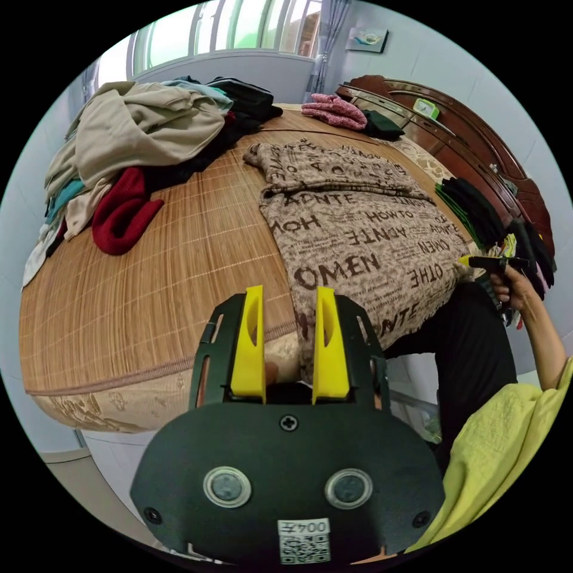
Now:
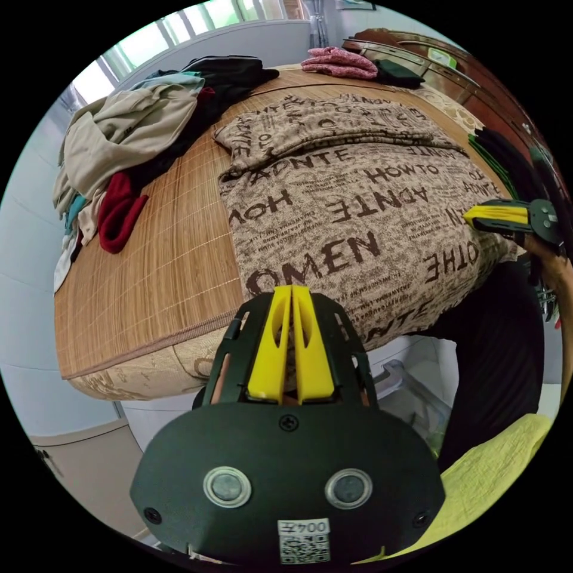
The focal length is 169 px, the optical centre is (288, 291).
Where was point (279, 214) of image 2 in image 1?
[311, 231]
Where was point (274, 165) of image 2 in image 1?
[302, 195]
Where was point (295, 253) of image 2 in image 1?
[327, 260]
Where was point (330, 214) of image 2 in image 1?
[347, 239]
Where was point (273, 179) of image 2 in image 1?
[302, 205]
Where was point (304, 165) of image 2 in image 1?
[324, 201]
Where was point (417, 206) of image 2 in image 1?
[400, 240]
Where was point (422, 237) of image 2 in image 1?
[404, 260]
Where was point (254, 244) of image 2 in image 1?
[295, 248]
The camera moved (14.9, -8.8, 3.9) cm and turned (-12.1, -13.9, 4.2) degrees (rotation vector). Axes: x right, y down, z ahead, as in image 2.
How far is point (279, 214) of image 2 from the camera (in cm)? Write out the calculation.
Match in image 1: (311, 231)
Lens distortion: small
With the camera's turn undone = (311, 231) rotated by (12.1, 13.9, -4.2) degrees = (354, 177)
Parallax in x = 354 - 279 = 75 px
Pixels from centre = 354 - 288 = 66 px
Depth = (focal length * move right - pixels from centre * move ahead) / parallax = (169 * 14.9 - 66 * 3.9) / 75 = (2518.1 - 257.4) / 75 = 2260.7 / 75 = 30.1 cm
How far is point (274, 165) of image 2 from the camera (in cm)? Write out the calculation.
Match in image 1: (302, 195)
Lens distortion: too large to triangulate
Depth by eye ≈ 32.3 cm
